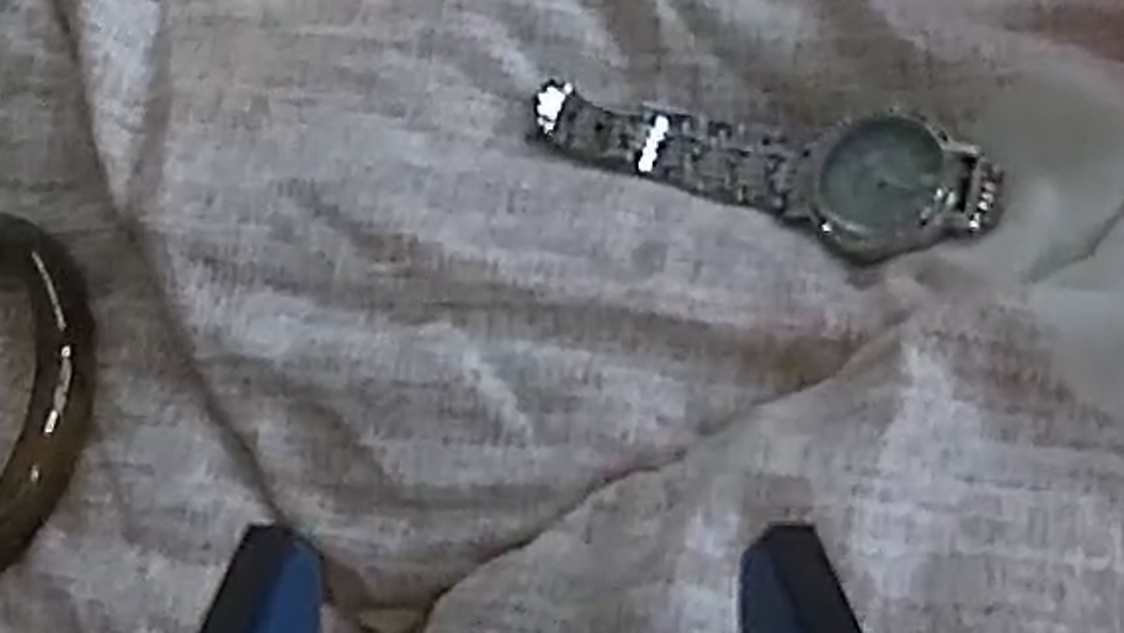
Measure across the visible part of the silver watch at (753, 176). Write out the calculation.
Actual size ~ 6.3 cm
Edge pixels: (578, 160), (998, 199)
Apparent size = sqrt((998 - 578)**2 + (199 - 160)**2) = 422 px
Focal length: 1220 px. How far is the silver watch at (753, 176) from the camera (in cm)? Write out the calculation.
Distance from the camera = focal length * actual size / apparent size = 1220 * 6.3 / 422 = 18.2 cm
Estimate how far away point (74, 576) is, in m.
0.185
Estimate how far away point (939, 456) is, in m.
0.140
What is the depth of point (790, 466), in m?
0.144
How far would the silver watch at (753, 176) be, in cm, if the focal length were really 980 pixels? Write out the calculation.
Distance from the camera = focal length * actual size / apparent size = 980 * 6.3 / 422 = 14.6 cm
